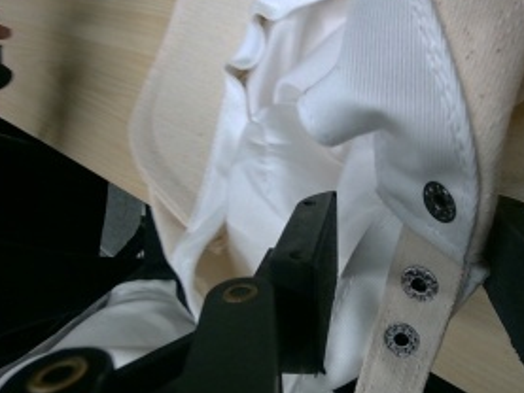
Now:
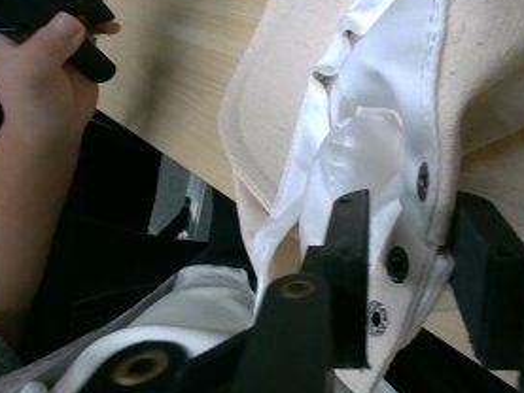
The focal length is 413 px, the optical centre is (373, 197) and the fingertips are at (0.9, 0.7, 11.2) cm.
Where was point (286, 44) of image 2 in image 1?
[200, 42]
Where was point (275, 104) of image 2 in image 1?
[192, 108]
